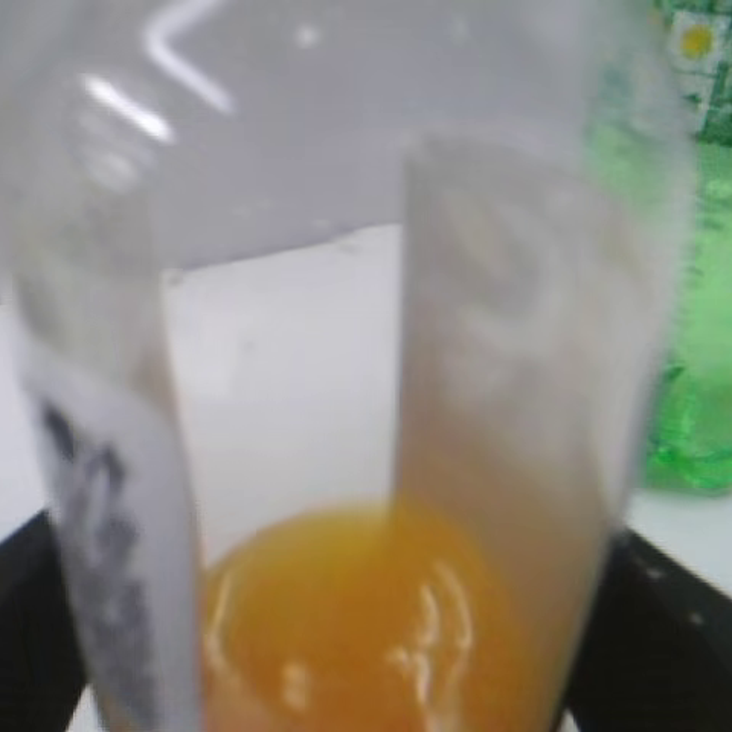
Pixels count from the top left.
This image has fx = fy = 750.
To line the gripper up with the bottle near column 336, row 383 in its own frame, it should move 0.007 metres to the right and 0.030 metres down.
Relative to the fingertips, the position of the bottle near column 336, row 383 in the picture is higher.
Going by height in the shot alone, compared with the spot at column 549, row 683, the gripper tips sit higher.
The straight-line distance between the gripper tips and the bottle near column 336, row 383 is 0.131 metres.
